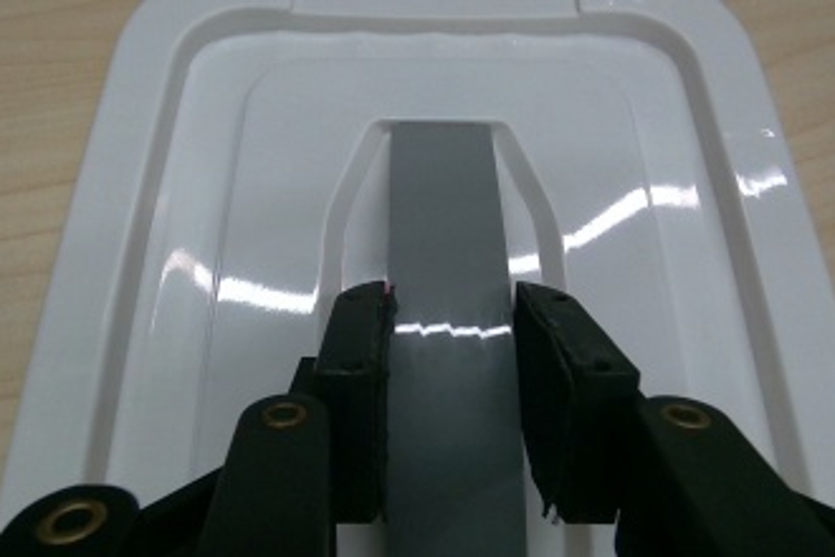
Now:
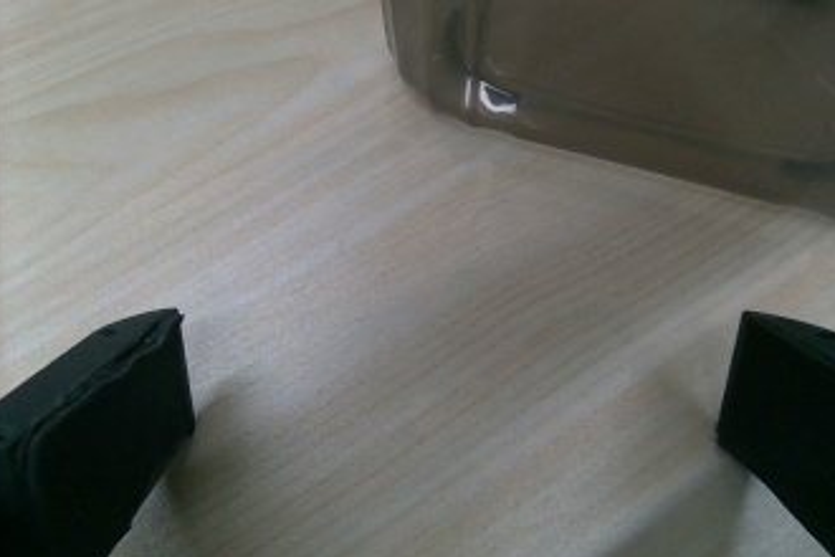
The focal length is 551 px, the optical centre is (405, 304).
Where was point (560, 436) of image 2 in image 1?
out of view
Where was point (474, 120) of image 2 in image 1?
out of view
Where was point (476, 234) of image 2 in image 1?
out of view
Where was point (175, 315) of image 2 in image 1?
on the gripper
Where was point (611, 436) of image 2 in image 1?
out of view
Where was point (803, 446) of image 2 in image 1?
on the gripper
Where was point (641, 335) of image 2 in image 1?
out of view
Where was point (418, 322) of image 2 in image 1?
out of view
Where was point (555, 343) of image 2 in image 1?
out of view
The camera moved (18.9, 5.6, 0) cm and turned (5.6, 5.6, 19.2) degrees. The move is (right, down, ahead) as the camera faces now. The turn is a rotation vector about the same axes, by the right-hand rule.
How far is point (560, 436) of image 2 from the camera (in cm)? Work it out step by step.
In image 1: out of view, so can't triangulate
Depth by eye: about 9.8 cm
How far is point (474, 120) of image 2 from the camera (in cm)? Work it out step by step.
In image 1: out of view, so can't triangulate
Depth by eye: about 13.0 cm
